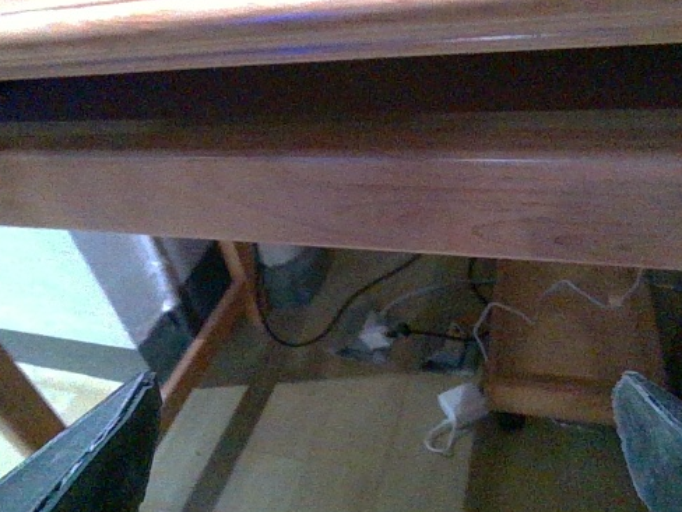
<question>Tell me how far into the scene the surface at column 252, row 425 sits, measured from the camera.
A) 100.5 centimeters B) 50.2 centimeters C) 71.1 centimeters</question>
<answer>A</answer>
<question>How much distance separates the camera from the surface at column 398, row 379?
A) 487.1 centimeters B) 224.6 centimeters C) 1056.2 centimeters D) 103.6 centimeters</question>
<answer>D</answer>
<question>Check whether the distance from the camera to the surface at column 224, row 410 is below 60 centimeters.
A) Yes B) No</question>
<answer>B</answer>
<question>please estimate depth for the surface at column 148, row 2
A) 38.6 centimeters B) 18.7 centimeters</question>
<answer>B</answer>
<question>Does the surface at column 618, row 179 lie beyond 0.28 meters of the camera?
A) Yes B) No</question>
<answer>B</answer>
